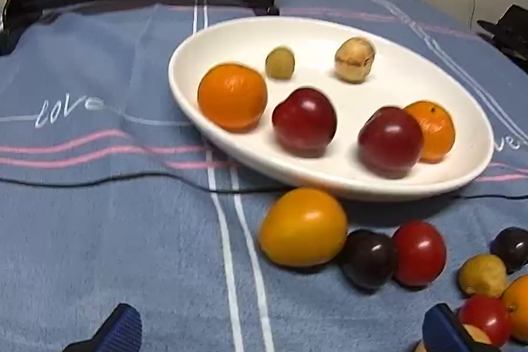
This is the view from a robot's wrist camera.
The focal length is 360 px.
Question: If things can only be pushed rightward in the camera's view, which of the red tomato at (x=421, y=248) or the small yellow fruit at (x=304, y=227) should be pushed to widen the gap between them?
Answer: the red tomato

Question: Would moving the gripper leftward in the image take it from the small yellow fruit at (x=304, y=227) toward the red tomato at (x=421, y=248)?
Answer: no

